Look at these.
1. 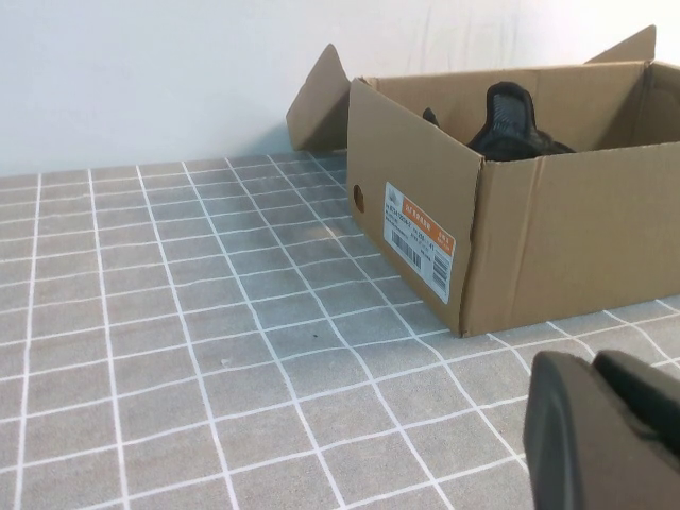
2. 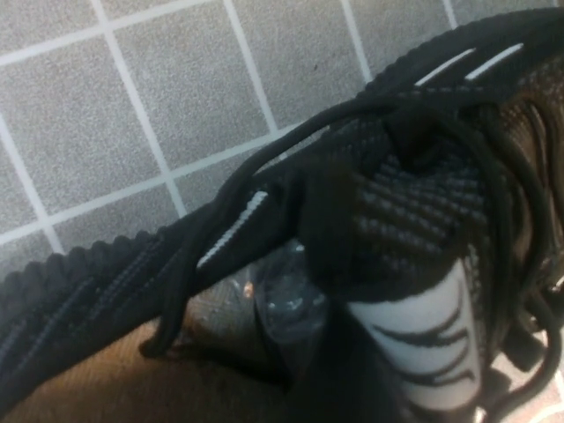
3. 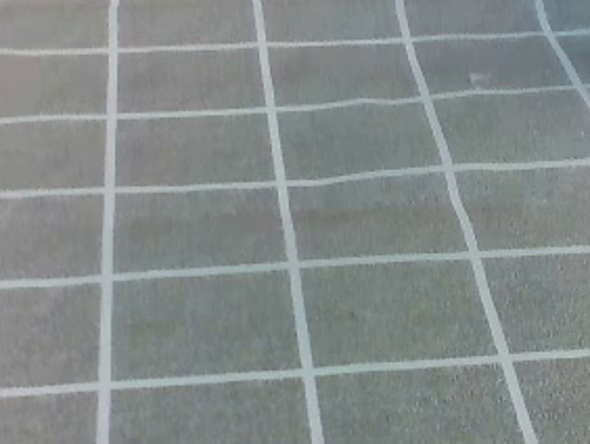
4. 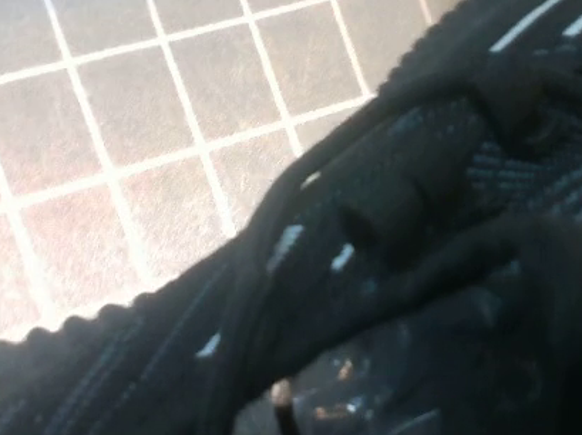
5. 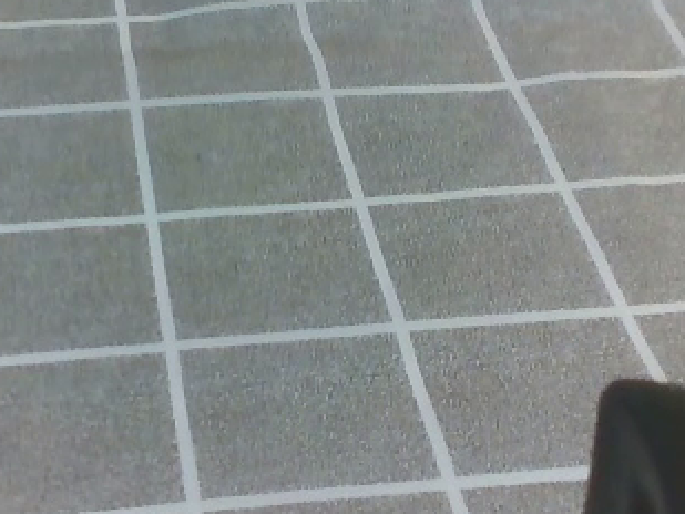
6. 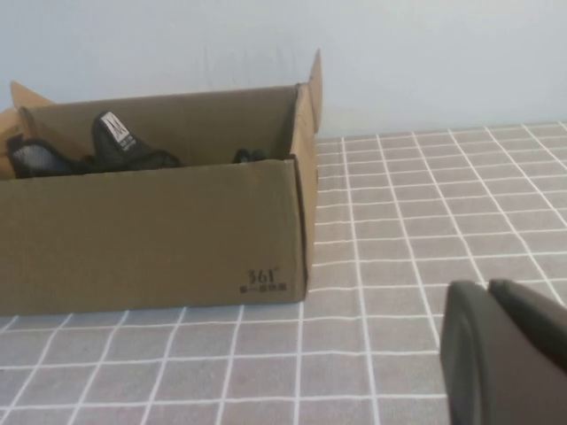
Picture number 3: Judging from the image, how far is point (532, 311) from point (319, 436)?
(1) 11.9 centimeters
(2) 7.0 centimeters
2
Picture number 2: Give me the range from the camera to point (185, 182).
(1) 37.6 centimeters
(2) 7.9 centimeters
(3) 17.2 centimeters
3
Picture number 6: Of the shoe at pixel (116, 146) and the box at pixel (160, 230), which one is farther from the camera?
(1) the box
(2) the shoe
2
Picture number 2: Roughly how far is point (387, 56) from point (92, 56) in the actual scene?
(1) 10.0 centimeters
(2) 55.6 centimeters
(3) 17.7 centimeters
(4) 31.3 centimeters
1
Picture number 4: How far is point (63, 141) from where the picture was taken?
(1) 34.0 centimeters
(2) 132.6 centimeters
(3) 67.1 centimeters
1
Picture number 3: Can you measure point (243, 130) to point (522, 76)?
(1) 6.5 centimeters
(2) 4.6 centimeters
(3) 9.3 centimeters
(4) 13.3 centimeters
3
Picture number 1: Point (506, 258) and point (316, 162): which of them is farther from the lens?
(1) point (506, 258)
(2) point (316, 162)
2
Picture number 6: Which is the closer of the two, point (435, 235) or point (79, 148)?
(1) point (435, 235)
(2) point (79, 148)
1
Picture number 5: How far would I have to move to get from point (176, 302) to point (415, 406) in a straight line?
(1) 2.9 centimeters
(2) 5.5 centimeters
2
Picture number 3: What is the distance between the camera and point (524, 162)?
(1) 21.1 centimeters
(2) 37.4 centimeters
2
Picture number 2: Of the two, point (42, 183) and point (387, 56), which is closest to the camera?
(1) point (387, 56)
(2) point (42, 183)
2
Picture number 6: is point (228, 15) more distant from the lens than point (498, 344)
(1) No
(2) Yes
2
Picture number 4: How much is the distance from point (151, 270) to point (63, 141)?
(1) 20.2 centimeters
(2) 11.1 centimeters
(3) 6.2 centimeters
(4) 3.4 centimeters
3
